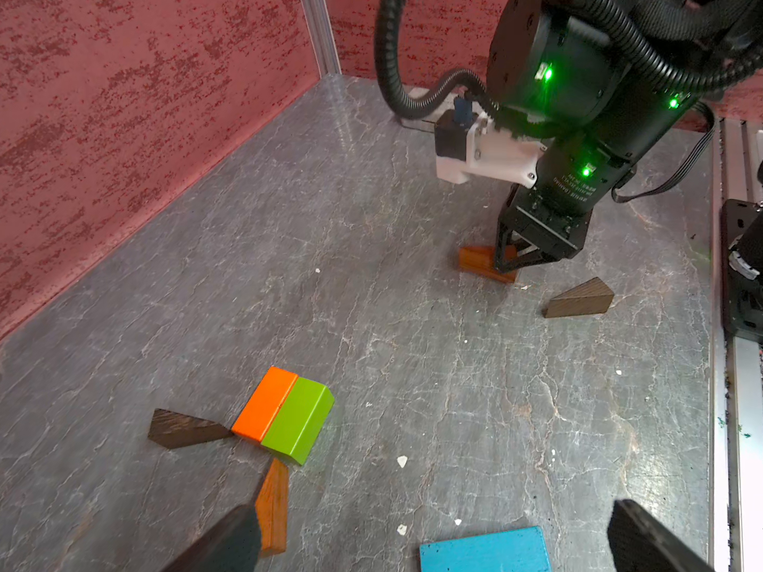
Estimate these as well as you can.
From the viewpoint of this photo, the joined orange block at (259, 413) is 0.306 m away.
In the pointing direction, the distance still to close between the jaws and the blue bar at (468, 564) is 0.089 m.
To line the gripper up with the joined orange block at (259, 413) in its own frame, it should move 0.149 m to the left and 0.119 m down.
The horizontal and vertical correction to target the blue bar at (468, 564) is 0.024 m to the right and 0.170 m down.
